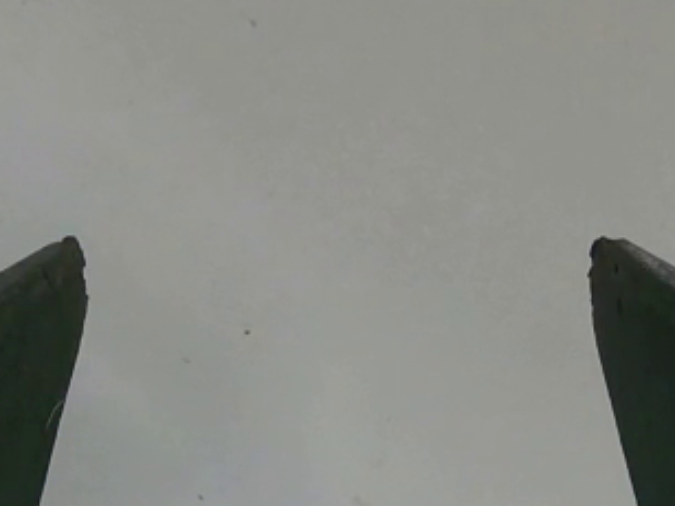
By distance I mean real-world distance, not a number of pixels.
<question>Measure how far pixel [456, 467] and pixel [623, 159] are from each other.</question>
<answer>They're about 0.145 meters apart.</answer>
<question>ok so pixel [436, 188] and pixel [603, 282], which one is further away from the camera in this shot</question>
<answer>Pixel [436, 188] lies farther out.</answer>
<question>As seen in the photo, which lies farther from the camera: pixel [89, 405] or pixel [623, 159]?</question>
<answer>It would be pixel [623, 159].</answer>
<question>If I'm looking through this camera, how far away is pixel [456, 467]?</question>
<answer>Estimated at 0.326 meters.</answer>
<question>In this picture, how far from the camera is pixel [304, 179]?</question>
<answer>Maybe 0.320 meters.</answer>
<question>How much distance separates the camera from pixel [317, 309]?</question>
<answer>The camera is 0.317 meters from pixel [317, 309].</answer>
